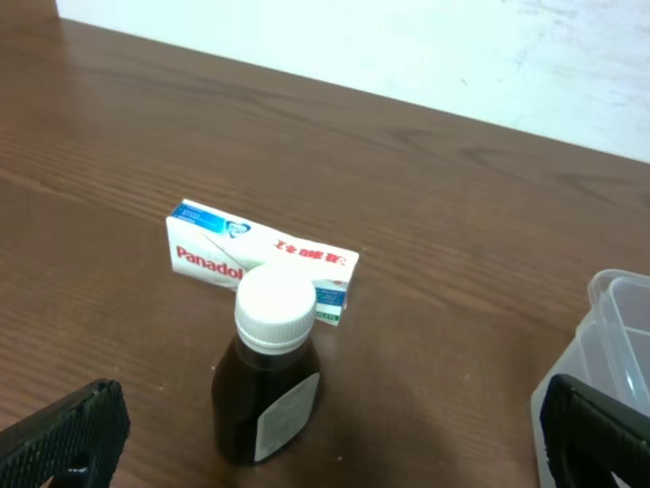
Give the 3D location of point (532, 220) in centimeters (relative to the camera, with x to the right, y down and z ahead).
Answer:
(20.1, -2.3, 42.5)

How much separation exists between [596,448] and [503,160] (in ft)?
1.580

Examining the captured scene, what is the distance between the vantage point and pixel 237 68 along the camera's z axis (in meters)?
0.592

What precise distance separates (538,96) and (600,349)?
0.444 m

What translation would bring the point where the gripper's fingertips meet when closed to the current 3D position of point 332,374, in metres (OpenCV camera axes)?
(0.005, 0.046, 0.175)

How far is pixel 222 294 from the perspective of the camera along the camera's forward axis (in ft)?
1.000

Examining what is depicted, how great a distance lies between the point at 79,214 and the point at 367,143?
0.972 ft

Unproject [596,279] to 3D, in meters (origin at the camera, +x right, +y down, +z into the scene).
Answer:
(0.132, 0.018, 0.213)

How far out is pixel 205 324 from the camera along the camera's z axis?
284 mm

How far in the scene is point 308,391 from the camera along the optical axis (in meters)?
0.204

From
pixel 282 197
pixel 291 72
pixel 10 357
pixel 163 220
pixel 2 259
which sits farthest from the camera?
pixel 291 72

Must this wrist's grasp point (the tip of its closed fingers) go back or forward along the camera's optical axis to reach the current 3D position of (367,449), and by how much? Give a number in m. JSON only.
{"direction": "forward", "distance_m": 0.144}

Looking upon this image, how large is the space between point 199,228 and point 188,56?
42.1 centimetres

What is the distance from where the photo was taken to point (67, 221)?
336 mm

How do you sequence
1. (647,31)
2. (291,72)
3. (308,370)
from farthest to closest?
1. (291,72)
2. (647,31)
3. (308,370)

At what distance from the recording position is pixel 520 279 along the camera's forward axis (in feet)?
1.177

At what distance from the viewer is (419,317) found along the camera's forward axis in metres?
0.314

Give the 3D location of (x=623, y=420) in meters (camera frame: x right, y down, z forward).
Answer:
(0.047, 0.028, 0.069)

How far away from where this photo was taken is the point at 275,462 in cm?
22.7

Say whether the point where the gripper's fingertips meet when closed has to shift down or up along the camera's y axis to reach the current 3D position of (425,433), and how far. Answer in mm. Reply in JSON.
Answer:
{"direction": "down", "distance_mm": 74}

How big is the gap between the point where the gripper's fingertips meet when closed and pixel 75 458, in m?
0.049

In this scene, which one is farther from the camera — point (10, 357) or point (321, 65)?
point (321, 65)

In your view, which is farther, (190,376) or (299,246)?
(299,246)

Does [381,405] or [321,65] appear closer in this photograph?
[381,405]

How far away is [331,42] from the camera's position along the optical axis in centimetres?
56.2

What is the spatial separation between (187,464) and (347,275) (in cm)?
13.2

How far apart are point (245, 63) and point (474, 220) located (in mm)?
391
